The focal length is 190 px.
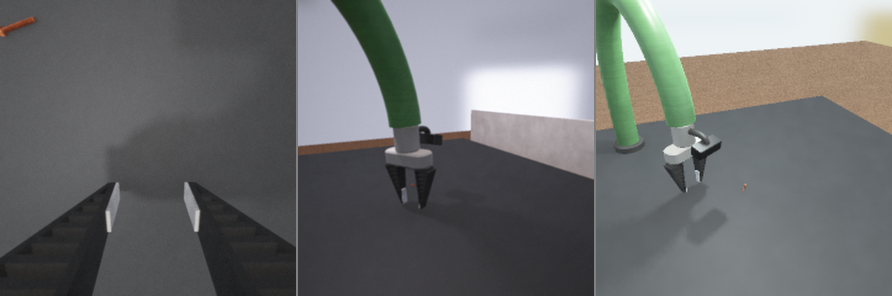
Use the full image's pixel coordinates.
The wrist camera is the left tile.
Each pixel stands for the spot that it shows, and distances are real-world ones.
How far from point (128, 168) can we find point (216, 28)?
0.104 meters

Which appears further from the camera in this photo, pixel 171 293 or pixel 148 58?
pixel 171 293

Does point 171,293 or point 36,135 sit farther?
point 171,293

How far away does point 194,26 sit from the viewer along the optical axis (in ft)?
0.376

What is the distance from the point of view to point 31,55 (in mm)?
118

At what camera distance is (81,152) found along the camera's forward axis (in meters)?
0.132

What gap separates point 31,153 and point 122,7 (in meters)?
0.110

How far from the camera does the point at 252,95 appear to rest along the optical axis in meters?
0.124

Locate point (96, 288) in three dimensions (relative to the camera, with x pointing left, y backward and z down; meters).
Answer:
(0.043, -0.161, 0.118)

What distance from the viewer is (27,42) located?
0.116m

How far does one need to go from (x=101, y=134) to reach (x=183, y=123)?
56mm

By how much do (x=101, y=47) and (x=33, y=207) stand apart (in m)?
0.123

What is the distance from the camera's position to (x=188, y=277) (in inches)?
6.25

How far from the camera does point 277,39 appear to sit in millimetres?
116

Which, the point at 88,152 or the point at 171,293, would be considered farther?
the point at 171,293

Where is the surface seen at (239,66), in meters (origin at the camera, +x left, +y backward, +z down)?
(-0.057, -0.120, -0.051)

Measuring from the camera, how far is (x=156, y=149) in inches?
5.21
